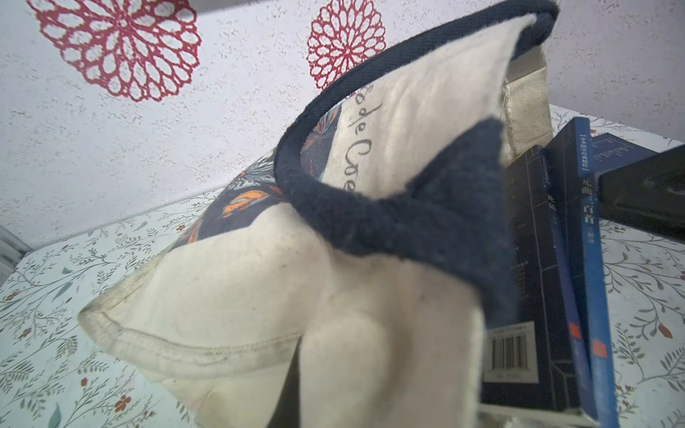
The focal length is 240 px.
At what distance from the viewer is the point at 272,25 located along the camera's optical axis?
0.412 metres

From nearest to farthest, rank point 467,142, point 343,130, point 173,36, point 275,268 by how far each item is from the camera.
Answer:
point 467,142 < point 275,268 < point 343,130 < point 173,36

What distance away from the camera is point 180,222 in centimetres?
45.0

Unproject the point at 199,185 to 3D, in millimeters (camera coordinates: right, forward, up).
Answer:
(-280, 532, 54)

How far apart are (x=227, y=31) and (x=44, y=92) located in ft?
0.979

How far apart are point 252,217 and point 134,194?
1.713ft

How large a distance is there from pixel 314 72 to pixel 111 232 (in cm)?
48.8

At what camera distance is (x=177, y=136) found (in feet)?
1.532

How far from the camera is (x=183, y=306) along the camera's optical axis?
12.1 centimetres

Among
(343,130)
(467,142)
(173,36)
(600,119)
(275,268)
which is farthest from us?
(600,119)

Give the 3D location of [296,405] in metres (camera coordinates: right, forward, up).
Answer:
(-0.007, 0.061, -0.046)

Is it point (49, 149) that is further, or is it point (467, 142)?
point (49, 149)

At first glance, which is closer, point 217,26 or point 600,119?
point 217,26

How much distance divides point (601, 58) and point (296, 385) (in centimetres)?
80.1

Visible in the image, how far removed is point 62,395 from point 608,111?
3.281 ft

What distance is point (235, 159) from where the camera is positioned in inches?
20.68

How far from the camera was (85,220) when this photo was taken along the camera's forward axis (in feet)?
1.626

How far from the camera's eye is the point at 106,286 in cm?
36.6

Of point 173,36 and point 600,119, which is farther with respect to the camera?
point 600,119

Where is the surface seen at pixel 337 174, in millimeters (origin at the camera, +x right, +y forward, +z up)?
(6, 120, 17)

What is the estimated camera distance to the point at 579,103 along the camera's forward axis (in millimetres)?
551

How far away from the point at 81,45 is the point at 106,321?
43.5 cm

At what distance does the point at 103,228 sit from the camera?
475mm
